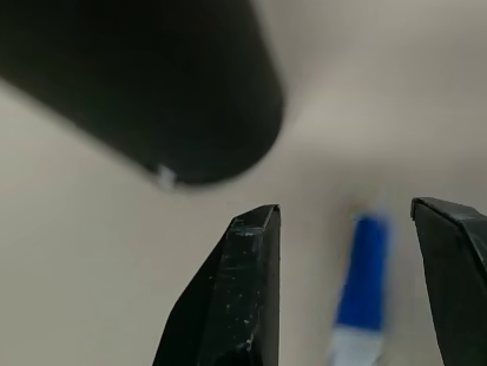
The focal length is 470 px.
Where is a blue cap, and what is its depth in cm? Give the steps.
Location: (366, 273)
Edge pixels: (358, 328), (375, 215)
Span in pixels = √((375 − 358)² + (328 − 215)²) = 114 px
Physical span ≈ 3.2 cm
Depth = focal length × physical span ÷ span in pixels = 470 × 3.2 ÷ 114 = 13.2 cm
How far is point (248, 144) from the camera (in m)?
0.14
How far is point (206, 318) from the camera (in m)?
0.07
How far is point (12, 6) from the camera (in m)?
0.08
